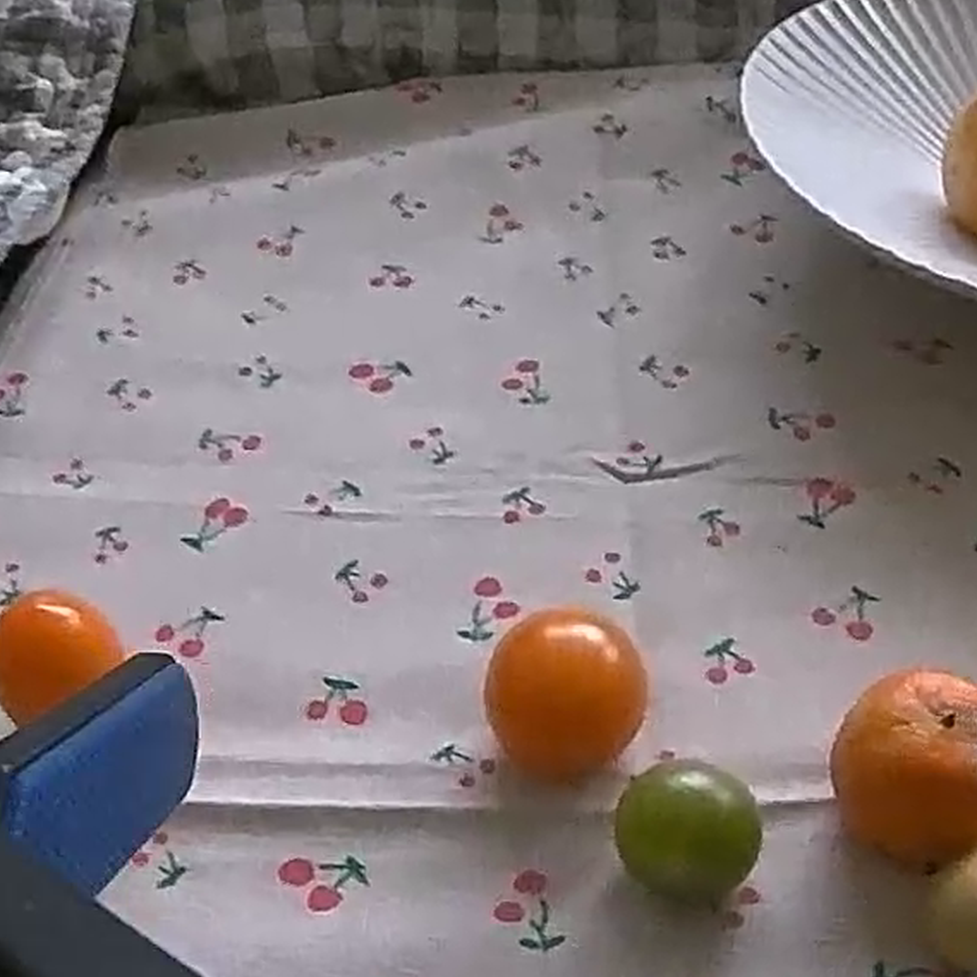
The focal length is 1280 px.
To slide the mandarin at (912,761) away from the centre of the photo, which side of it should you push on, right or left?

left

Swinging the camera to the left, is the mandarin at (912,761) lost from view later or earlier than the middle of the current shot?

earlier

